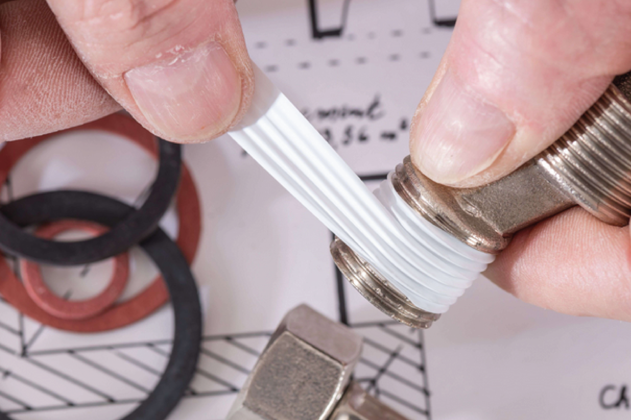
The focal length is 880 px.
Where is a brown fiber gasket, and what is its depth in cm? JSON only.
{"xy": [60, 302], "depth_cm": 15.1}
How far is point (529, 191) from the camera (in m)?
0.112
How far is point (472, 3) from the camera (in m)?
0.109
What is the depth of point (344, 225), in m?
0.116
